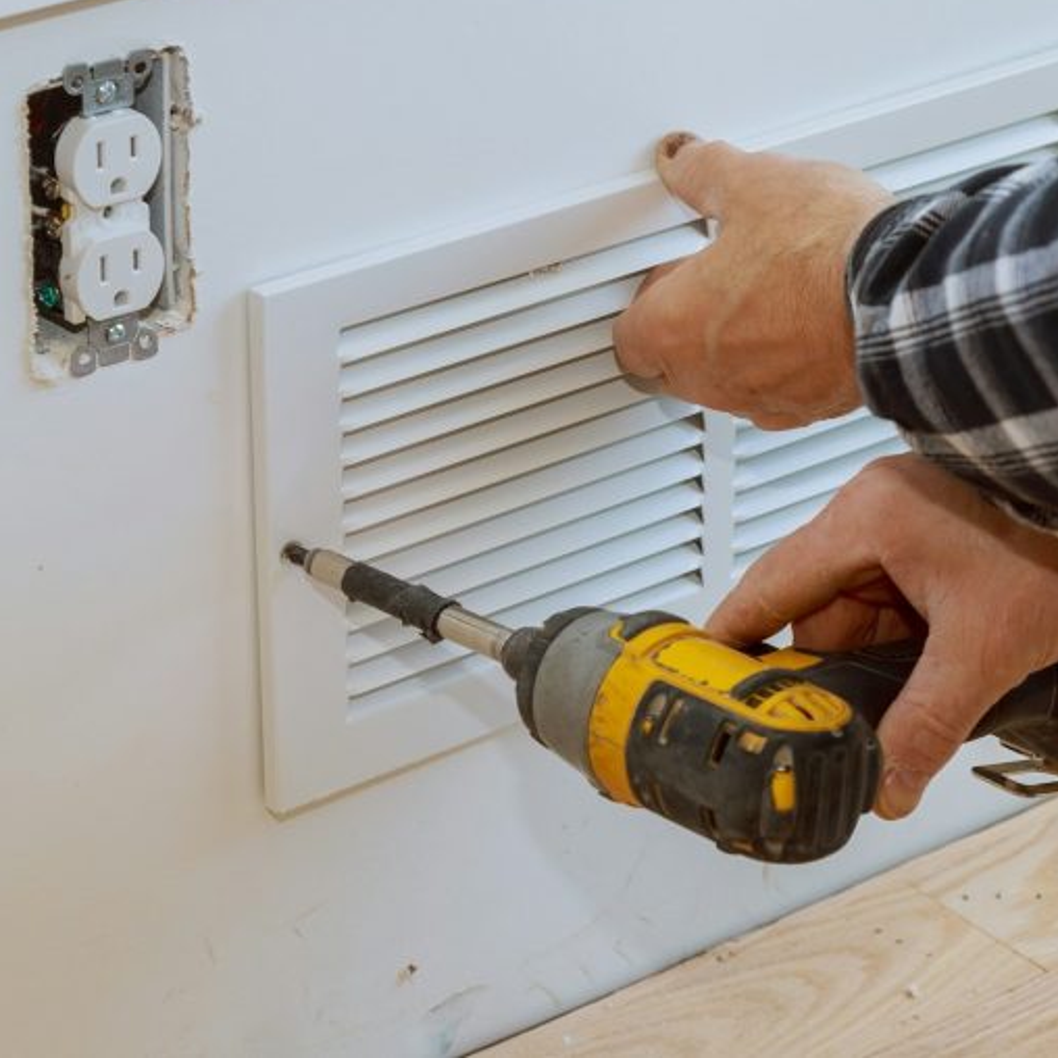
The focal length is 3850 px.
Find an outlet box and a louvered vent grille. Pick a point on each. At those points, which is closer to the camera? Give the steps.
Outlet box: at (109, 213), depth: about 116.0 cm
Louvered vent grille: at (515, 461), depth: about 128.0 cm
Depths: 116.0 < 128.0
Answer: outlet box
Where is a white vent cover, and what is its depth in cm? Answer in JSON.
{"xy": [546, 434], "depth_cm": 128.4}
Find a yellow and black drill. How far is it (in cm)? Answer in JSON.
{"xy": [807, 704], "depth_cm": 112.1}
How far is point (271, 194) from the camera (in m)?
1.191
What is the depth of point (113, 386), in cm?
117.8
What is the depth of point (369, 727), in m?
1.278
